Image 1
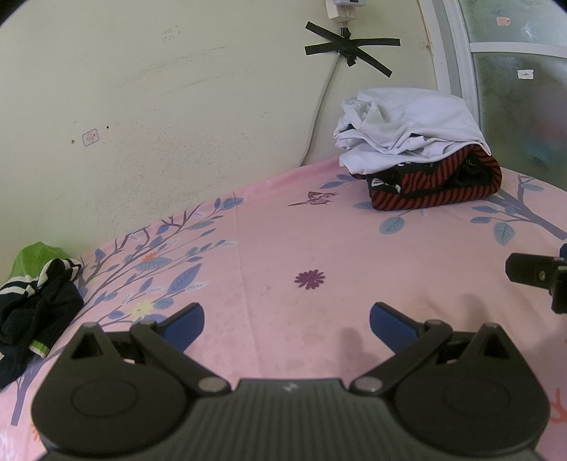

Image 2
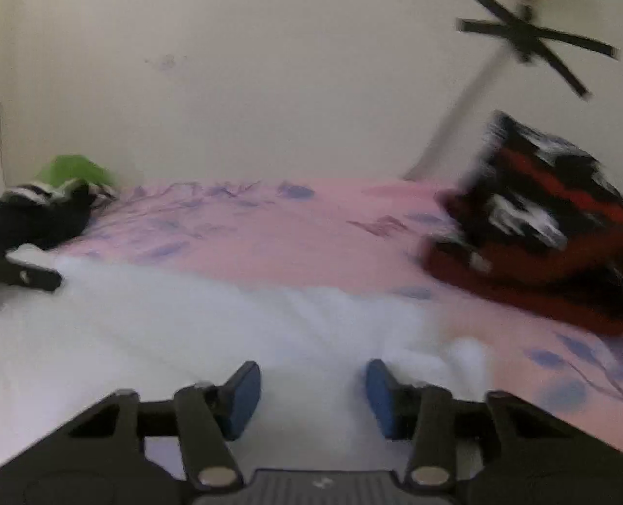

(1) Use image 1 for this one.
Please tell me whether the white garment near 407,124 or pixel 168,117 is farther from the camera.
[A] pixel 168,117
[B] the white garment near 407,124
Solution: A
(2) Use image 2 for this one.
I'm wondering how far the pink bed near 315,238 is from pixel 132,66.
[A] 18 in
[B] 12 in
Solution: A
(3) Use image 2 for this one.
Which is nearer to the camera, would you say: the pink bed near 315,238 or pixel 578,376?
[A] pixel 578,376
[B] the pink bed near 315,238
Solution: A
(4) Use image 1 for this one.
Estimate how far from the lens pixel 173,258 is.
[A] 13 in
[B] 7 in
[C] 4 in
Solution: A
